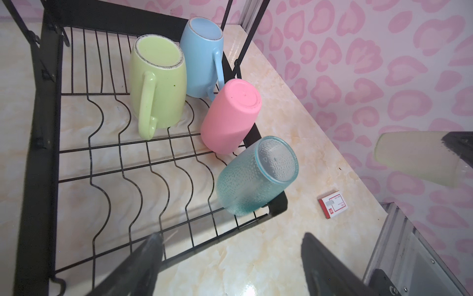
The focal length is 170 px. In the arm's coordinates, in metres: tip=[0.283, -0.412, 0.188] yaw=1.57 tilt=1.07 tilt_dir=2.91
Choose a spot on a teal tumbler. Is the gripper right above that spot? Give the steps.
Teal tumbler: pixel (255, 176)
Going straight down, the gripper lands at: (186, 250)
Offset right in the image ≈ 0.051 m
Offset up in the image ≈ 0.064 m
Image right, in the arm's axes = (cos(yaw), sin(yaw)) = (cos(1.57), sin(1.57)) = (0.001, 1.000)
Image up, in the arm's axes = (-sin(yaw), cos(yaw)) = (-1.000, 0.001)
Move = offset right × image right + offset up × image up = 0.051 × (0.001, 1.000) + 0.064 × (-1.000, 0.001) = (-0.064, 0.051) m
New position = tip + move = (0.283, -0.412) + (-0.064, 0.051) = (0.219, -0.361) m
Length of the move = √((-0.064)² + 0.051²) = 0.082 m
Lined up (within 0.02 m)? 0.082 ≥ 0.02, so no
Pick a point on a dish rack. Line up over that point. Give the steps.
Dish rack: pixel (38, 127)
Going straight down, the gripper lands at: (186, 250)
Offset right in the image ≈ -0.177 m
Offset up in the image ≈ 0.102 m
Image right, in the arm's axes = (cos(yaw), sin(yaw)) = (cos(1.57), sin(1.57)) = (0.001, 1.000)
Image up, in the arm's axes = (-sin(yaw), cos(yaw)) = (-1.000, 0.001)
Move = offset right × image right + offset up × image up = -0.177 × (0.001, 1.000) + 0.102 × (-1.000, 0.001) = (-0.102, -0.177) m
New position = tip + move = (0.283, -0.412) + (-0.102, -0.177) = (0.181, -0.589) m
Length of the move = √((-0.102)² + (-0.177)²) = 0.204 m
Lined up before the move (within 0.02 m)? 0.204 ≥ 0.02, so no
